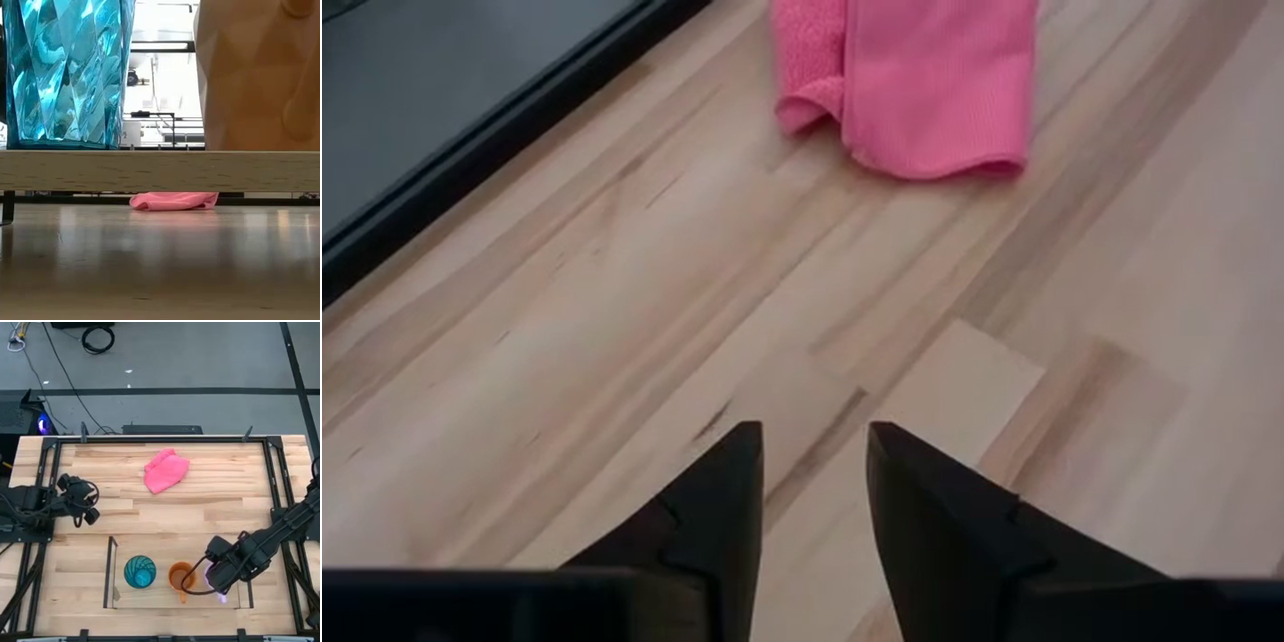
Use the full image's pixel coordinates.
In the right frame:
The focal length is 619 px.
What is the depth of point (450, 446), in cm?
26.4
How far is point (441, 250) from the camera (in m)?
0.319
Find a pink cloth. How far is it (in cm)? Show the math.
Location: (928, 85)
Edges: (780, 90), (1031, 90)
Span in pixels = 1031 − 780 = 251 px
True span ≈ 12.4 cm
Distance = focal length × true span ÷ span in pixels = 619 × 12.4 ÷ 251 = 30.6 cm
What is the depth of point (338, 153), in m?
1.697
